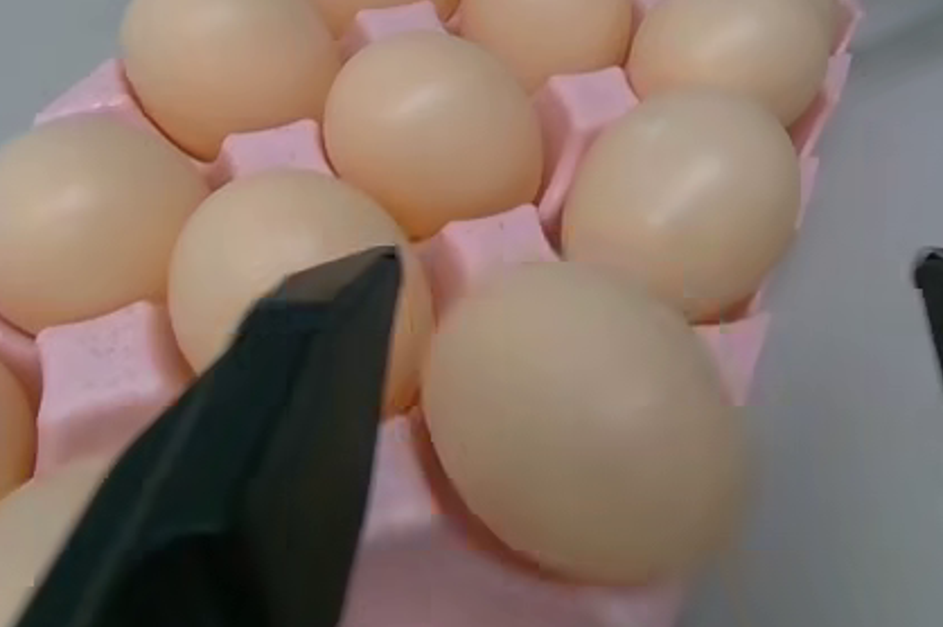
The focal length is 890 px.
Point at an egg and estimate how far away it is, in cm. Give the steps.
Pixel: (580, 418)
Endpoints: (462, 300), (709, 548)
Size in the image = √((709 − 462)² + (548 − 300)²) = 350 px
True size ≈ 4.8 cm
Distance = focal length × true size ÷ size in the image = 890 × 4.8 ÷ 350 = 12.2 cm
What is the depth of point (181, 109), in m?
0.160
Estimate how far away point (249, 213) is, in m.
0.130
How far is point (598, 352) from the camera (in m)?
0.116
